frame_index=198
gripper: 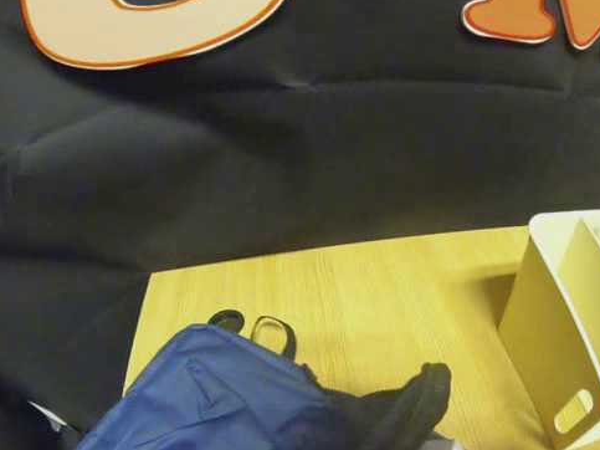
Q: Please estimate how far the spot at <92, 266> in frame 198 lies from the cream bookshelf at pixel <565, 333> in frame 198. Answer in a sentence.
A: distance from the spot at <92, 266> in frame 198 to the cream bookshelf at pixel <565, 333> in frame 198 is roughly 65.4 cm
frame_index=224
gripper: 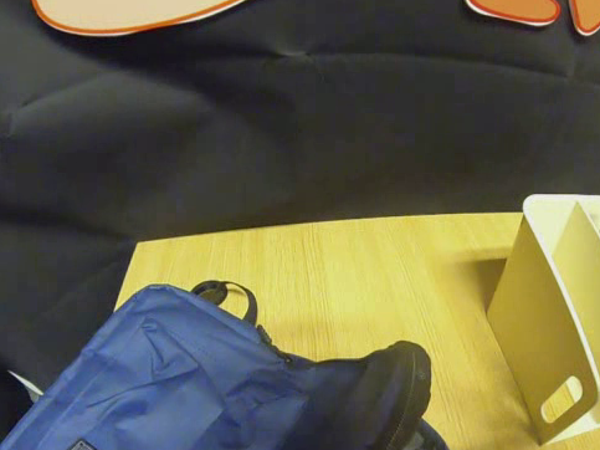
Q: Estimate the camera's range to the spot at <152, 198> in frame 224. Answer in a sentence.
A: The spot at <152, 198> in frame 224 appears at a camera distance of 56.0 cm.
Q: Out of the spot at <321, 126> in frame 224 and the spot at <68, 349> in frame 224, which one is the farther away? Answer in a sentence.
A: Of the spot at <321, 126> in frame 224 and the spot at <68, 349> in frame 224, the camera is farther from the spot at <68, 349> in frame 224.
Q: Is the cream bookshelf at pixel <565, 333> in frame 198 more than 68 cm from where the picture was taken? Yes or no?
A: no
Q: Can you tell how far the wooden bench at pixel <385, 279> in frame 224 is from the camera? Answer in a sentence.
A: The wooden bench at pixel <385, 279> in frame 224 has a depth from the camera of 55.7 cm.
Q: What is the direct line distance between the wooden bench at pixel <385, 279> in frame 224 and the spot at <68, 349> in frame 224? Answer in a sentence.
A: The direct distance between the wooden bench at pixel <385, 279> in frame 224 and the spot at <68, 349> in frame 224 works out to 60.6 cm.
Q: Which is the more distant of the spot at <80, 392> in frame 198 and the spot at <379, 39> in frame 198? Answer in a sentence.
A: Looking at the spot at <80, 392> in frame 198 and the spot at <379, 39> in frame 198, the one further back is the spot at <80, 392> in frame 198.
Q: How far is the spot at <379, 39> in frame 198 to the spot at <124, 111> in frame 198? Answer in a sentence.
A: Taking depth into account, the spot at <379, 39> in frame 198 and the spot at <124, 111> in frame 198 are 28.9 cm apart.
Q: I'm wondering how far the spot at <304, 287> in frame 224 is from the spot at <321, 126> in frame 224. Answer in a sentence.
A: The spot at <321, 126> in frame 224 and the spot at <304, 287> in frame 224 sit about 25.3 cm from each other.
